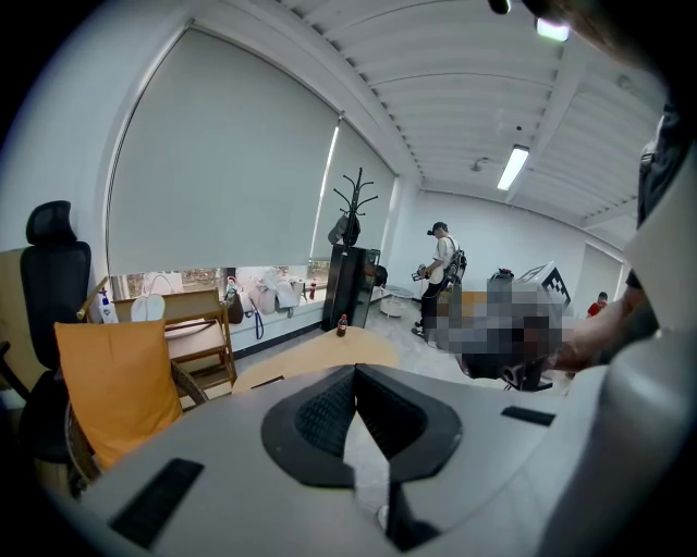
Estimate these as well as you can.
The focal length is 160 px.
Input: How distant is the spot at pixel x=278, y=183 from the spot at pixel x=253, y=208? In cm, please.
Output: Approximately 32 centimeters
Input: Measure the straight-line distance from the spot at pixel x=231, y=234 to the person @ x=441, y=272. In cm, please.
Output: Approximately 225 centimeters
